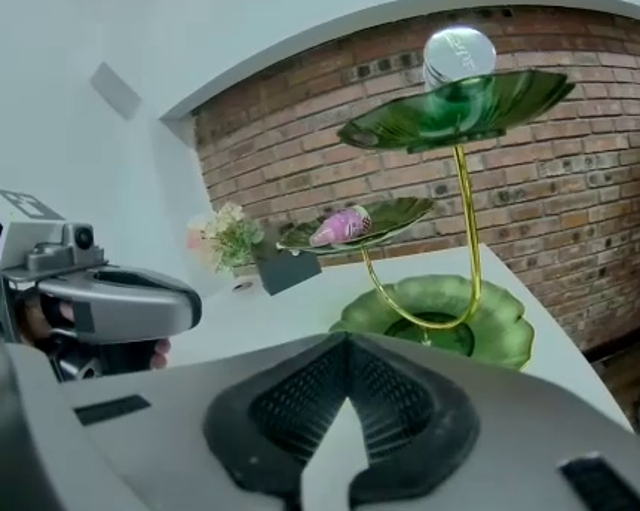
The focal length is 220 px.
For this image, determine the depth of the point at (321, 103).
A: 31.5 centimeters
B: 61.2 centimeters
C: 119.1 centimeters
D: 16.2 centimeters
B: 61.2 centimeters
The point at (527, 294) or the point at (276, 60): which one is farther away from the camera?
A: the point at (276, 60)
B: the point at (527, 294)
A: the point at (276, 60)
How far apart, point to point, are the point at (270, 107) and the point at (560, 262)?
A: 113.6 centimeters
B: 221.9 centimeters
A: 113.6 centimeters
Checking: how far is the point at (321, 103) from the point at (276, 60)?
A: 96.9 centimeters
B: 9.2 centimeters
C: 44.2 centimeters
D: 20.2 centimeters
D: 20.2 centimeters
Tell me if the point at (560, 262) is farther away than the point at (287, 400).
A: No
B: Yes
B: Yes
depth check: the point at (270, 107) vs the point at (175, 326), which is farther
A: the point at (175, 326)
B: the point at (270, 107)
B: the point at (270, 107)
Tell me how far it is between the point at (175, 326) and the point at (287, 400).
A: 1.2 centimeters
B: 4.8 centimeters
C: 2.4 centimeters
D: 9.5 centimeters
D: 9.5 centimeters
